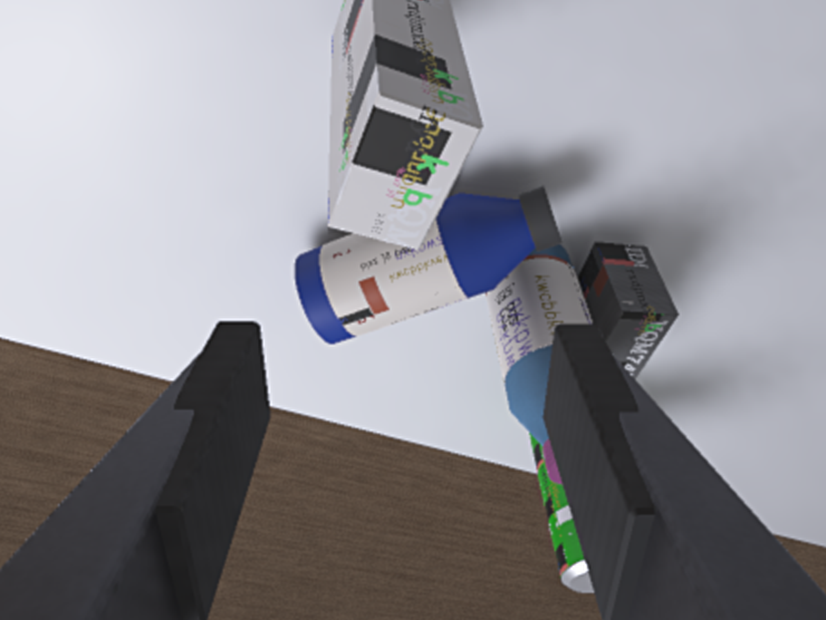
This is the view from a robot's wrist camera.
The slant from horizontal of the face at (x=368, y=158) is 1°.
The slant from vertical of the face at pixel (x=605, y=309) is 0°.
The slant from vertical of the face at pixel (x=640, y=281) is 0°.
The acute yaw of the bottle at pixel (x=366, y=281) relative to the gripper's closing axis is 23°.
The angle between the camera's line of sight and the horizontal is 44°.
